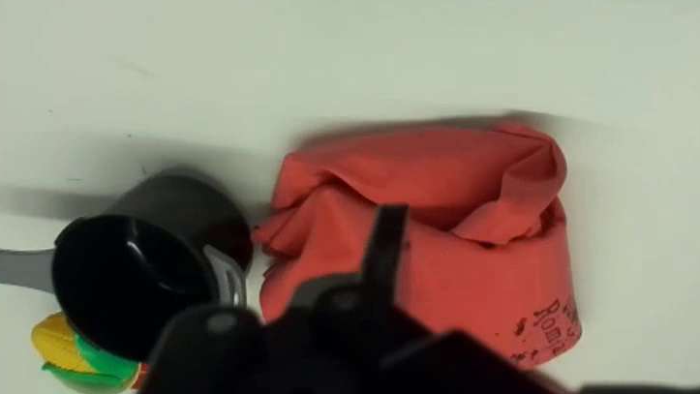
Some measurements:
depth from camera for the cloth at (485,284)
No need to be exact. -> It's 46cm away.
What is the distance between the camera and pixel (90,363)? No need to be exact. -> It's 58cm away.
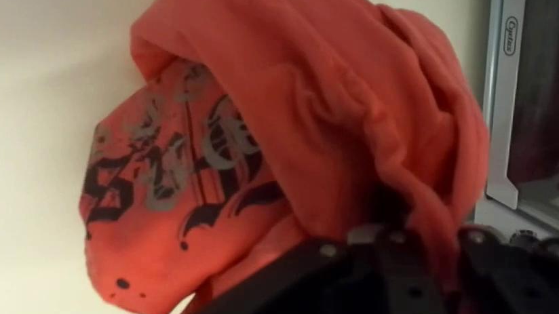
depth from camera for the cloth at (316,100)
No need to be exact. -> It's 15cm away.
What is the distance between the camera and pixel (409,73)? No need to be exact. -> It's 14cm away.
